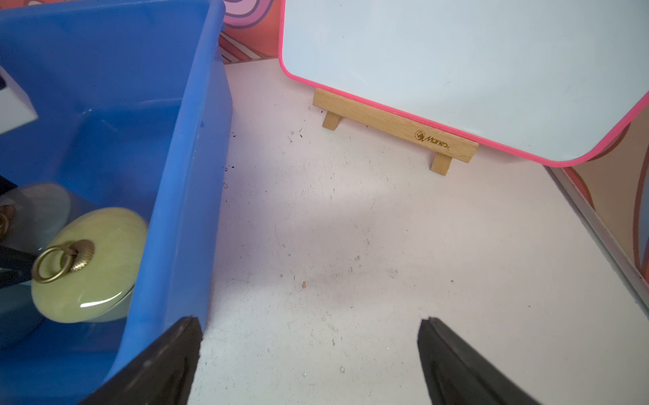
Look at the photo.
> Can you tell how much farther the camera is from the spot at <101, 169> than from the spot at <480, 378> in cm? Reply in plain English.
The spot at <101, 169> is farther by 25.7 centimeters.
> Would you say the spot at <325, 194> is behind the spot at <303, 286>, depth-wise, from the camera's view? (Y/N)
Y
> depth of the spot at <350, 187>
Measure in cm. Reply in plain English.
Maybe 29.1 centimeters.
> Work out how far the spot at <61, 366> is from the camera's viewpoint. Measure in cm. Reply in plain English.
21.2 centimeters, roughly.
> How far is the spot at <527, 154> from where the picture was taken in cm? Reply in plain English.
Estimated at 23.2 centimeters.
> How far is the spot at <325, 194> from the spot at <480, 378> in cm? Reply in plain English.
That's roughly 23.2 centimeters.
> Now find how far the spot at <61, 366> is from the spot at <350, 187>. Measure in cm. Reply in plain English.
The distance is about 33.5 centimeters.
